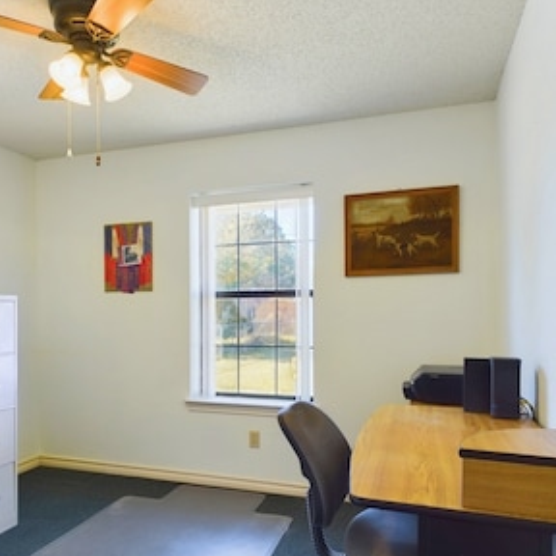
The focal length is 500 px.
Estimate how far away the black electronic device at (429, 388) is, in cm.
235.8
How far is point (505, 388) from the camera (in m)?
1.975
